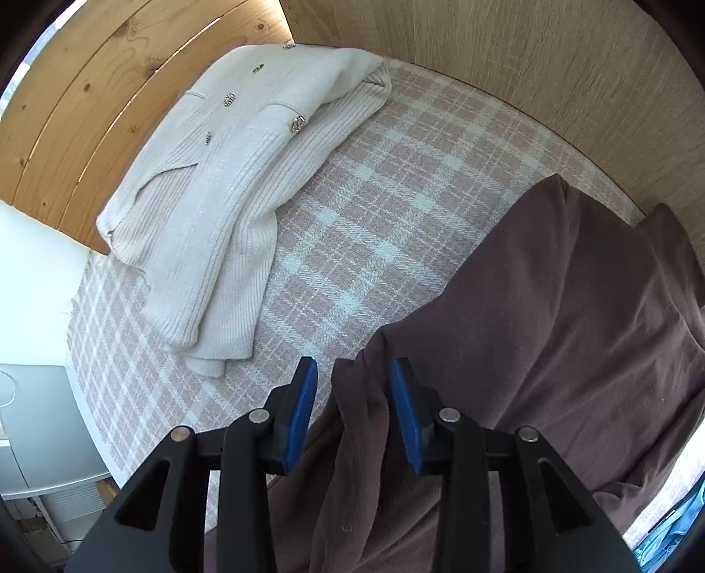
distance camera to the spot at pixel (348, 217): 7.0 in.
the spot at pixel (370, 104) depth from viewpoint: 7.0 in.
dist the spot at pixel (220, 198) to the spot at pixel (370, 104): 5.3 in.
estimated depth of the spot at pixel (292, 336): 7.0 in.
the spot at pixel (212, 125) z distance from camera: 7.5 in.
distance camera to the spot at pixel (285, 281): 7.2 in.
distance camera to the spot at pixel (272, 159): 6.4 in.
